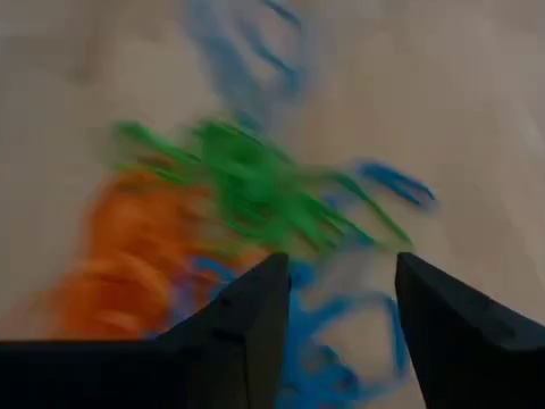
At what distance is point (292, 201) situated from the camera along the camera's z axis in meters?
0.211

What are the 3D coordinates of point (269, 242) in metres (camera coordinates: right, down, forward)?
(-0.001, 0.020, 0.200)

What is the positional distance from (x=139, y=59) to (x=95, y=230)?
0.466ft

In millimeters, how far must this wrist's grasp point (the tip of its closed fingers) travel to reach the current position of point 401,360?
103

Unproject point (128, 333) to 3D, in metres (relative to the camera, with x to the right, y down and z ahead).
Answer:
(-0.067, 0.060, 0.177)

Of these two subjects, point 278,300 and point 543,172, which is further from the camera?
point 543,172

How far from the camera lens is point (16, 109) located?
264 millimetres

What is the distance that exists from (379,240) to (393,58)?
151 millimetres

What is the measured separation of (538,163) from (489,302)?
0.213 metres

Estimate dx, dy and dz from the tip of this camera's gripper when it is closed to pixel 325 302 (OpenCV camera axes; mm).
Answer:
(8, 33, 86)

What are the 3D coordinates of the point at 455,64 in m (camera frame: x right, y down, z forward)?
(0.140, -0.107, 0.270)

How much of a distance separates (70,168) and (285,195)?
5.38 inches

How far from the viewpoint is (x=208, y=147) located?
0.231 m

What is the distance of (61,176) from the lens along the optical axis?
0.237 metres

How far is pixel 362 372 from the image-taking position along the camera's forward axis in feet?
0.584

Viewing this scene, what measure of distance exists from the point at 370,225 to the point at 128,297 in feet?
0.440

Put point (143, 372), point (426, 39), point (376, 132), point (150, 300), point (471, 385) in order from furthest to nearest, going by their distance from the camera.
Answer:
1. point (426, 39)
2. point (376, 132)
3. point (150, 300)
4. point (471, 385)
5. point (143, 372)

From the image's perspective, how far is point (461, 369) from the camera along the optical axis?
64mm

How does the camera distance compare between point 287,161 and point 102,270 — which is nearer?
point 102,270

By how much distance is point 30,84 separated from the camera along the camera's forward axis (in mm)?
274

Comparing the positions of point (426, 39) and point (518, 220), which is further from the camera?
point (426, 39)

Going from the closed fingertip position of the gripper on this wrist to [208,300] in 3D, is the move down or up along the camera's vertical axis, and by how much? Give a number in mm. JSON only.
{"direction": "down", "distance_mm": 29}

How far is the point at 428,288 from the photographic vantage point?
76 mm

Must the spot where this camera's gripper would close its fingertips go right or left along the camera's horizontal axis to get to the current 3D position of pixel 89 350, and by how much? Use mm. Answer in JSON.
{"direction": "left", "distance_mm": 38}

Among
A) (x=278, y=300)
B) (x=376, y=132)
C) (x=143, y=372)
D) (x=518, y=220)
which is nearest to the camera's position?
(x=143, y=372)

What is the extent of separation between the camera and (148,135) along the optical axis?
24.7cm

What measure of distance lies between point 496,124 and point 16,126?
0.325 metres
